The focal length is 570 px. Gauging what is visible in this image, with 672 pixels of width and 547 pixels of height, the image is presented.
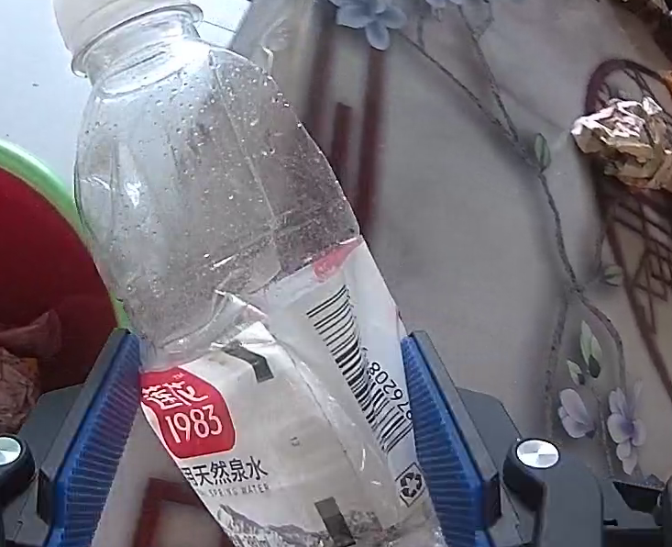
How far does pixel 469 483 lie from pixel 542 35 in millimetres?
444

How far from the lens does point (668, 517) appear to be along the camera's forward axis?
0.066 meters

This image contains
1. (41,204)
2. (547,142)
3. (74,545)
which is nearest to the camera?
(74,545)

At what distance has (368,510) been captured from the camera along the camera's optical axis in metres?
0.106

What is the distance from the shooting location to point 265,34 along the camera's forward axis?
298 millimetres

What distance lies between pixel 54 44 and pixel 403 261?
1078 mm

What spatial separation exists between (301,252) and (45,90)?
3.593 ft

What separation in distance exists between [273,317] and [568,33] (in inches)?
18.85

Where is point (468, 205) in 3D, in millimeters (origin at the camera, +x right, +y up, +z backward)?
(73, 36, -301)

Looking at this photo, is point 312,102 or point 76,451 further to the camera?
point 312,102

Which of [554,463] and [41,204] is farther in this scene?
[41,204]

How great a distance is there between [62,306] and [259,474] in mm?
338

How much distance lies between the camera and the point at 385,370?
110mm

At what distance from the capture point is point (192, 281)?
99 millimetres

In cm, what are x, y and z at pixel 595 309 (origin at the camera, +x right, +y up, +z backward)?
(16.2, -2.6, -32.6)

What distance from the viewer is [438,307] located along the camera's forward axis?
26.7 centimetres

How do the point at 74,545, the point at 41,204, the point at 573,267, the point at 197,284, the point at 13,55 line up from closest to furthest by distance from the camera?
the point at 74,545 → the point at 197,284 → the point at 41,204 → the point at 573,267 → the point at 13,55

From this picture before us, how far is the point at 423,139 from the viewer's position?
303mm

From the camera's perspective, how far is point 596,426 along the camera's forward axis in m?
0.294

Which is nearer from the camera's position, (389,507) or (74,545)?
(74,545)

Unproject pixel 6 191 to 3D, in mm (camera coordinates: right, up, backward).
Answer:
(-179, 41, -268)

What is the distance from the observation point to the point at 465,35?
36.7 centimetres

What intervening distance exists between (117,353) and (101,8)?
0.072 meters
